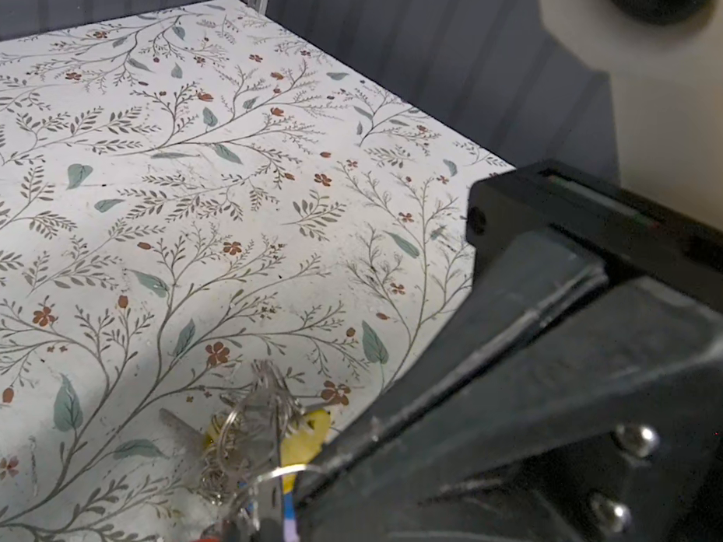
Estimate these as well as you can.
Can you see whether pixel (711, 64) or pixel (301, 492) is farther from the camera?
Pixel (301, 492)
What is the distance between the camera and pixel (448, 266) in centimetres?
~45.0 cm
Camera-to-pixel (470, 439) range in centimetres?
~10.3 cm
How far is pixel (123, 292) from me, looking through this camera in centimetres?
~31.4 cm
Could you estimate how far pixel (338, 459) is from the camera in centimetres?
~10.6 cm
What depth would a depth sensor at the camera report for pixel (138, 194) in centimetres?
~37.9 cm
